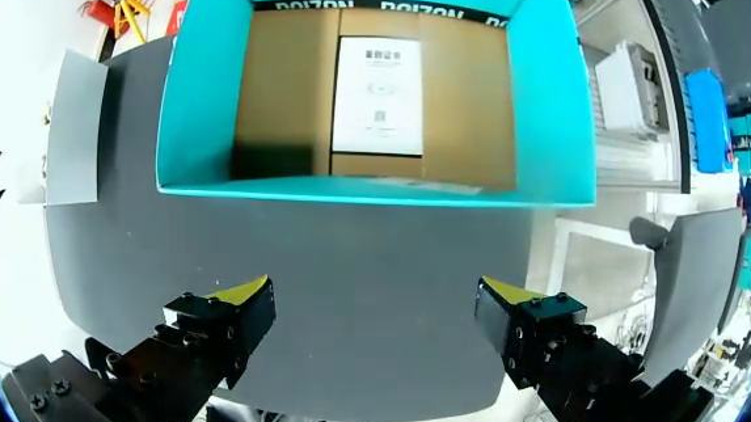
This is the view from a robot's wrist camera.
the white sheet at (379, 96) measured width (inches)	4.4
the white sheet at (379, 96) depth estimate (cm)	34.6
